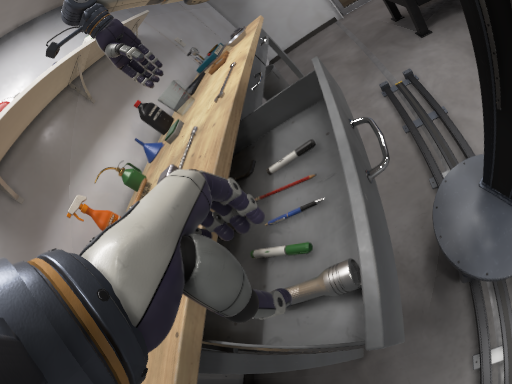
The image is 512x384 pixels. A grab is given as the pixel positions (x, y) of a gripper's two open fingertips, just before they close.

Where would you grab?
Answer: [[279, 262], [282, 243]]

